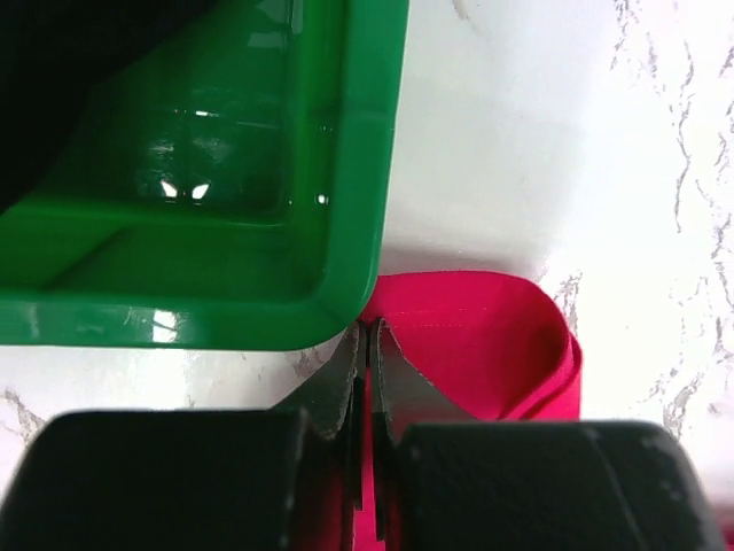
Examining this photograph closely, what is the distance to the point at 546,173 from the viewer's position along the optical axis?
0.528ft

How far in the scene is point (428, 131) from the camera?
148 millimetres

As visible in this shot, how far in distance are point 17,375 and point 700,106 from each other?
0.257 metres

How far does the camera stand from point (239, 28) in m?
0.126

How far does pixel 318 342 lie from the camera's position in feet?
0.313

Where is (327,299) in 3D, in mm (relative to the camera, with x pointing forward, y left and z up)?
(93, 9, -4)

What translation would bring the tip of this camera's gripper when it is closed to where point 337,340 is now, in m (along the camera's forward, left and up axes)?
(0.014, 0.011, -0.004)

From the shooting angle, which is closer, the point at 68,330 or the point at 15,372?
the point at 68,330

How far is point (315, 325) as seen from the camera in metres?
0.094

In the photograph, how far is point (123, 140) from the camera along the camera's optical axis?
0.421 feet

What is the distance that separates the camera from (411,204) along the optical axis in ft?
0.507

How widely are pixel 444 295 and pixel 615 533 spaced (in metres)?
0.136

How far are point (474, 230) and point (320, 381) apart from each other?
0.091 metres

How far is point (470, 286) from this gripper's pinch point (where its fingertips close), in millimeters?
43

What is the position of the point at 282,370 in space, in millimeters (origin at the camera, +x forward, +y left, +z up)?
(163, 33, -34)

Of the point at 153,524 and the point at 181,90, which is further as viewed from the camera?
the point at 181,90

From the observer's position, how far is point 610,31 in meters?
0.151

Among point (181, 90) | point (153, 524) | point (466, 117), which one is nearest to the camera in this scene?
point (153, 524)

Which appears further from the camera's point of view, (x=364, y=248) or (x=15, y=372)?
(x=15, y=372)

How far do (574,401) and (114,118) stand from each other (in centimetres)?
19.1

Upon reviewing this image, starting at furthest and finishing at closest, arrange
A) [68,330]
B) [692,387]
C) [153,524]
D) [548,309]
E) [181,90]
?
[692,387]
[548,309]
[181,90]
[68,330]
[153,524]

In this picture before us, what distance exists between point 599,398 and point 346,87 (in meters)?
0.178

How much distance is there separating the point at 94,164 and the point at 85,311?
0.215 ft

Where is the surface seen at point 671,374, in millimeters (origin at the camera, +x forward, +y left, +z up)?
(201, -135, -44)

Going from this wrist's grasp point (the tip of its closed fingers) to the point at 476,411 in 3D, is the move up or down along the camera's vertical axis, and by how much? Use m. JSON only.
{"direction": "down", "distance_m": 0.035}

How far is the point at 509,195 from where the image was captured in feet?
0.527

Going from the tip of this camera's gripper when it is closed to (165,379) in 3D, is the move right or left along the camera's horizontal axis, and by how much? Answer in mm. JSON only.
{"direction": "left", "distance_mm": 71}
